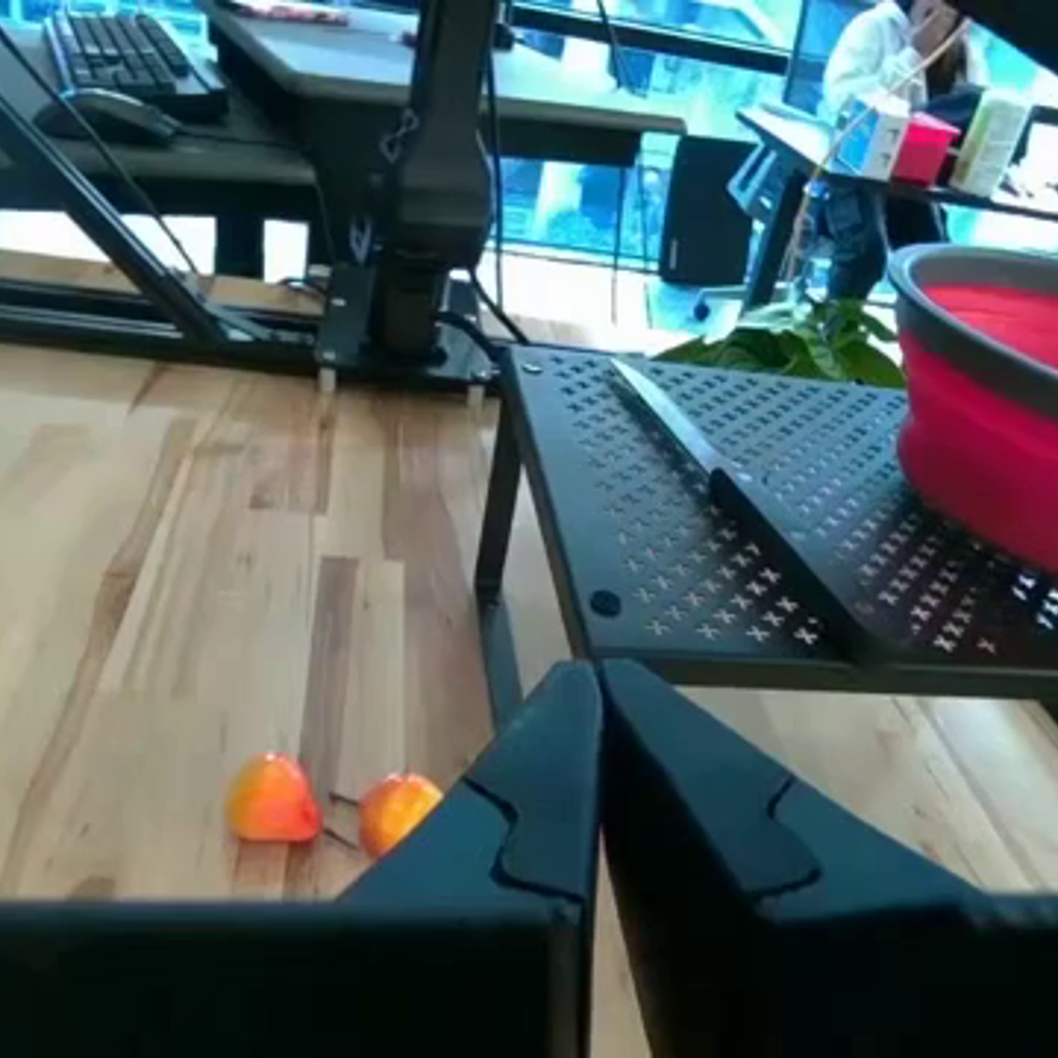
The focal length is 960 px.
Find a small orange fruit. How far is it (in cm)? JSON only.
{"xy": [274, 812], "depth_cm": 34.7}
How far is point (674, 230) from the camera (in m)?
3.551
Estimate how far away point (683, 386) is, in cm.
43.9
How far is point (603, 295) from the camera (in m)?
3.347
